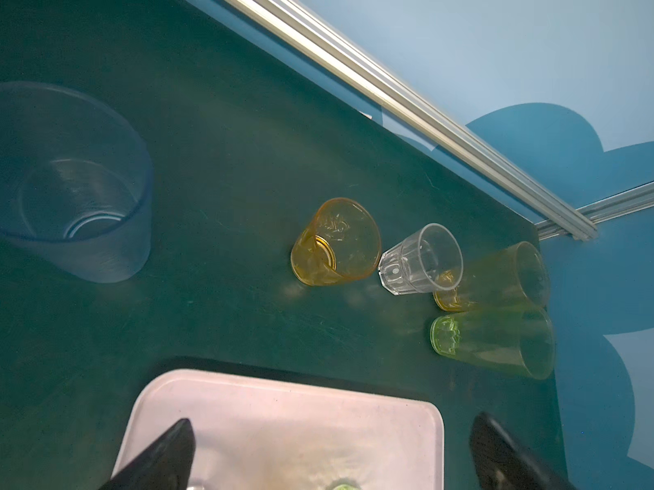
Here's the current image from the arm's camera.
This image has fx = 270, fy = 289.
Operator: Is the surface at (126, 252) nearer the camera than the surface at (489, 320), or is it the reverse?
Robot: In the comparison between the surface at (126, 252) and the surface at (489, 320), the closer to the camera is the surface at (126, 252).
Operator: Which one is farther, camera-wise: the surface at (595, 79) or the surface at (229, 306)?
Robot: For the surface at (595, 79) versus the surface at (229, 306), the deeper object is the surface at (595, 79).
Operator: Figure out whether the surface at (499, 339) or the surface at (334, 167) is nearer the camera.
Robot: Between the surface at (499, 339) and the surface at (334, 167), the nearer to the camera turns out to be the surface at (499, 339).
Operator: Depth to the surface at (353, 406), please. In millimetres, please.
Robot: The camera is separated from the surface at (353, 406) by 321 millimeters.
